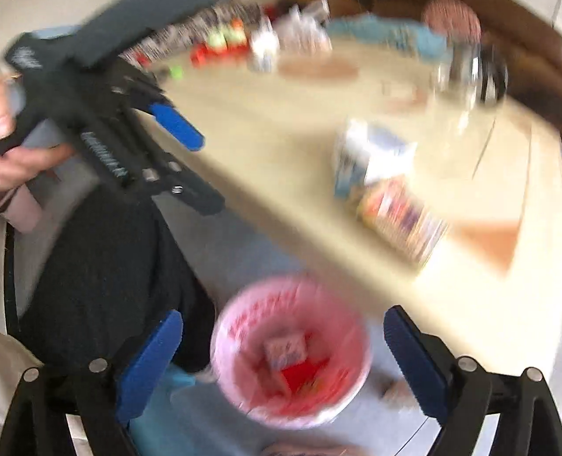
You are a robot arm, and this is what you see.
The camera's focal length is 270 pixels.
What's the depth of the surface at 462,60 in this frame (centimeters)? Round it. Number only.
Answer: 40
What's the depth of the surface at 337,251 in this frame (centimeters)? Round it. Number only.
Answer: 26
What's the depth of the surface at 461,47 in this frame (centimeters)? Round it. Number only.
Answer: 38
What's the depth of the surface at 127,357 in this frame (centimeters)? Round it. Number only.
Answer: 7
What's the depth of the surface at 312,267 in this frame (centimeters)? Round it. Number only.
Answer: 31
